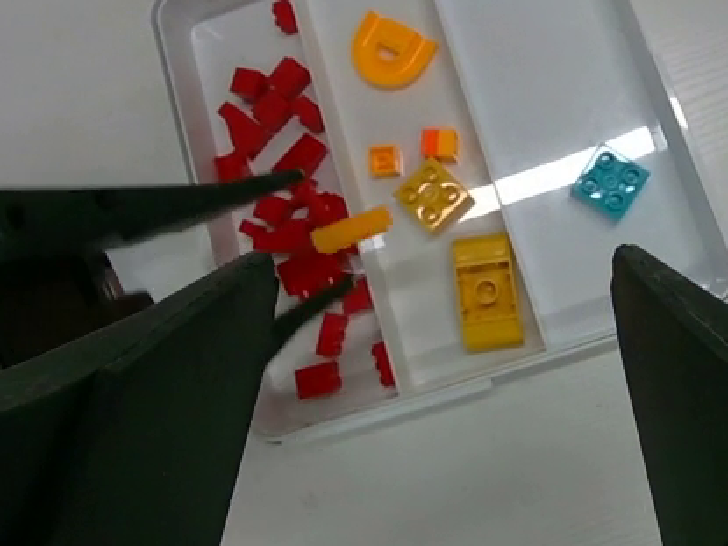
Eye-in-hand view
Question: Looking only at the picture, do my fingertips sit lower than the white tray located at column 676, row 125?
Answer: yes

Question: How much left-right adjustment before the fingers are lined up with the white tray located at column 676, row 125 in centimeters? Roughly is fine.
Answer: right by 12

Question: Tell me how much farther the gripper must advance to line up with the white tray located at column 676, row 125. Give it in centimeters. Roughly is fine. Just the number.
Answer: 17

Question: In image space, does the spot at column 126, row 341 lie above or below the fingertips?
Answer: below

